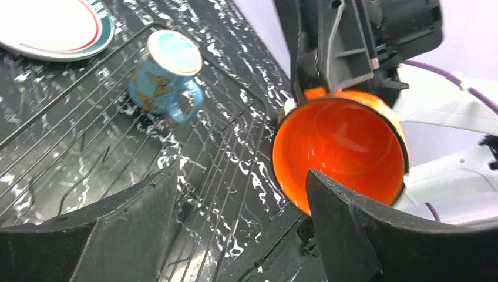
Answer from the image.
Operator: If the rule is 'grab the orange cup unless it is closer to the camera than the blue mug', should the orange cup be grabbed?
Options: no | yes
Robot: no
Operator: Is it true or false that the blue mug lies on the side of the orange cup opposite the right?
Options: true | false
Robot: true
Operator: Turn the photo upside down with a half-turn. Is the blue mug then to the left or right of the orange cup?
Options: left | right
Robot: right
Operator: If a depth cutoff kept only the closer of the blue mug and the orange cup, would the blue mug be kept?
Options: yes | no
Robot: no
